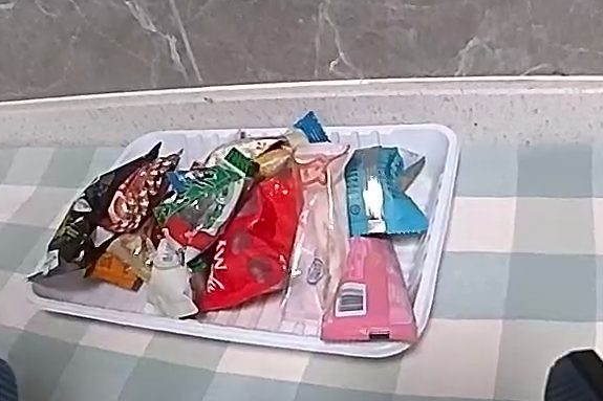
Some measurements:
### Imagine someone sliding the red packet over to the white tray seen at (440, 170). Right or left, in the image?
[1] right
[2] left
1

### If the red packet were slid to the white tray seen at (440, 170), which way would it move in the image, down or up?
[1] down
[2] up
2

### is a 73 millimetres opening between the fingers too small for the red packet?
[1] No
[2] Yes
1

